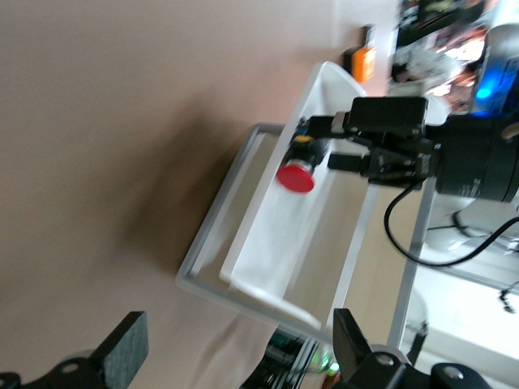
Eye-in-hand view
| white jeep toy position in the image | Not in view |
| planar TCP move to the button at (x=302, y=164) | 4.8 cm right, 8.2 cm up |
